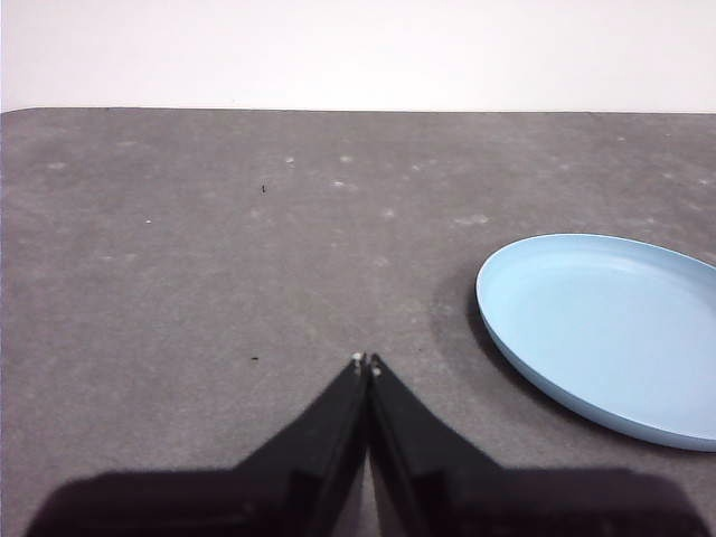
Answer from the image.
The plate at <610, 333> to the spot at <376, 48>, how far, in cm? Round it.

~54 centimetres.

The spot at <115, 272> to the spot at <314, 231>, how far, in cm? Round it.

~16 centimetres.

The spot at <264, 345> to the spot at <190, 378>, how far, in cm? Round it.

~5 centimetres.

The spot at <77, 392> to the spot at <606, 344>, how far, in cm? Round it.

~31 centimetres.

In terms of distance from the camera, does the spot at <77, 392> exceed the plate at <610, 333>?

No.

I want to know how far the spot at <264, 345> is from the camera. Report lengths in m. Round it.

~0.31 metres.

